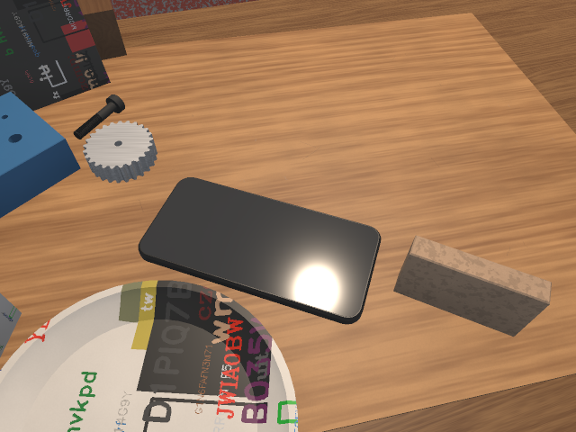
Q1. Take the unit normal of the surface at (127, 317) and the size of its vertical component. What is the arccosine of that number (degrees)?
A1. 30

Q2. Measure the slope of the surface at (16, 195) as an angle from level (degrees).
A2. 90

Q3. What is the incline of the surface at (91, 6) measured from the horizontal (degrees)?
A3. 0

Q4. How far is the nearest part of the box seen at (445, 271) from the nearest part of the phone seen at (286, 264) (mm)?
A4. 15

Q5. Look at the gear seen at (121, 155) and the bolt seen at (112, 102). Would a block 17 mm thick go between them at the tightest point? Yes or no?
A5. No

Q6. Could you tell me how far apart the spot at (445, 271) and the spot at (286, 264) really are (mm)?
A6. 96

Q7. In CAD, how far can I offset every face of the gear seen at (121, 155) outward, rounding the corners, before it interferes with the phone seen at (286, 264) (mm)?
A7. 30

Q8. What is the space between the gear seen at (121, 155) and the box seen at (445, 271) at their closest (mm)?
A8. 199

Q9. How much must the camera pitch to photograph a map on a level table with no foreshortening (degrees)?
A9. 37

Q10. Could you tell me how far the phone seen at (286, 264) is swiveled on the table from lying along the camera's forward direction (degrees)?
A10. 73

